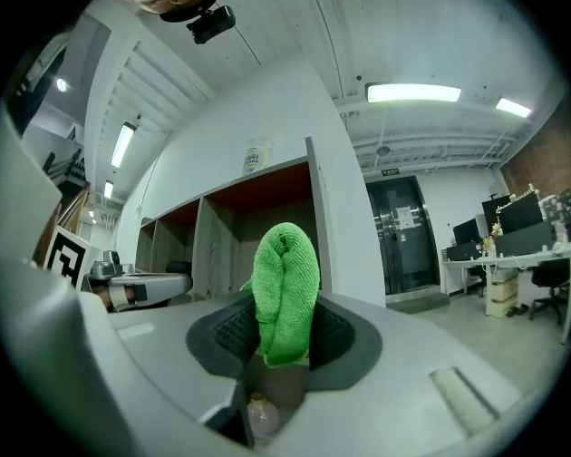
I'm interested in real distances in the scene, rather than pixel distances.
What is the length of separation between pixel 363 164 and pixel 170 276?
9.559 feet

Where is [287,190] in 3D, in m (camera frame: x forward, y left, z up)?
(0.270, -0.005, 0.076)

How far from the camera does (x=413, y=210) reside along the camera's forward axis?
85.16 inches

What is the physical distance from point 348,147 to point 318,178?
0.22m

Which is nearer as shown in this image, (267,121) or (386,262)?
(267,121)

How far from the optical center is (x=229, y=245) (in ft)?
1.11

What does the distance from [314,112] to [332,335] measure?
0.55 meters

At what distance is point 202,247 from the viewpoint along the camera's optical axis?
0.26 meters

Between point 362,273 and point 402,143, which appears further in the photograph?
point 402,143

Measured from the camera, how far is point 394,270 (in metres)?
2.16

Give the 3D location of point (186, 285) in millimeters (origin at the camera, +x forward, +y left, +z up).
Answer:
(158, 136, -79)

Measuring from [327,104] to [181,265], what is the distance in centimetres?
70.6

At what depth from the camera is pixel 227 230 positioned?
1.100 feet

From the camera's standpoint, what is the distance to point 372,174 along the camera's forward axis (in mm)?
2248

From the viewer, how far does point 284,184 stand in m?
0.25

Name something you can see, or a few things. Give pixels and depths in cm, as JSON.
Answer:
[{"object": "cloth", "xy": [285, 284], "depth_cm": 8.1}]

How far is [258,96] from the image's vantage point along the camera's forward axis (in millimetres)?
553

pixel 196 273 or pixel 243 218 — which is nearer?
pixel 196 273
